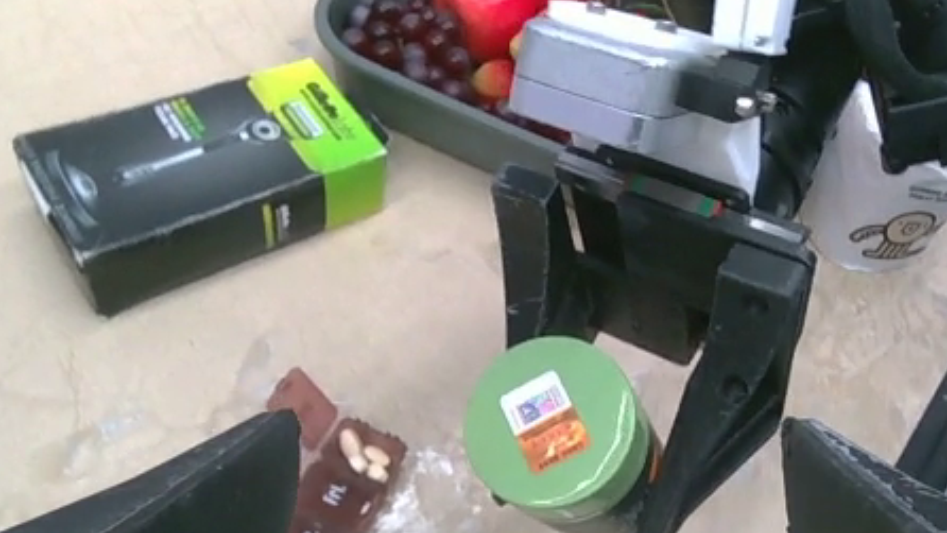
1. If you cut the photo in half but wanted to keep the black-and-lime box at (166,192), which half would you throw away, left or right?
right
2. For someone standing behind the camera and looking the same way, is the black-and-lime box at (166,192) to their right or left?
left
